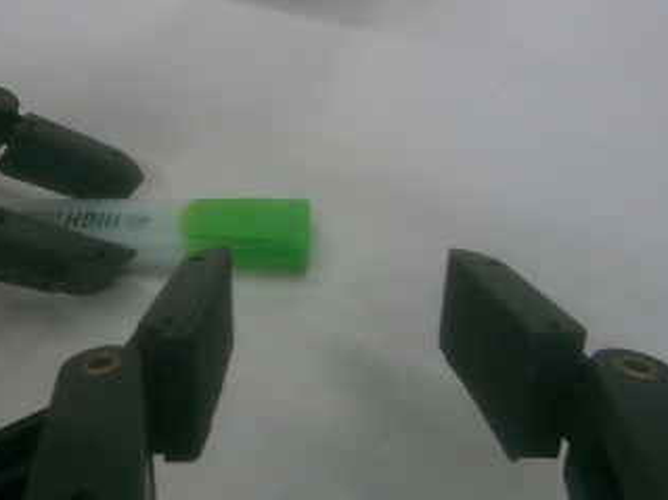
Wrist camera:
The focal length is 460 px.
Query: How far does the surface at (361, 289) lie from the point of view of this shot? I need it in centimeters. Leave out the unit.
Result: 15.3
Query: Range to the surface at (336, 452)? I need it in centimeters. Leave out the unit.
Result: 12.7
Query: The surface at (181, 421) or the surface at (468, 298): which one is farther away from the camera?
Result: surface at (468, 298)
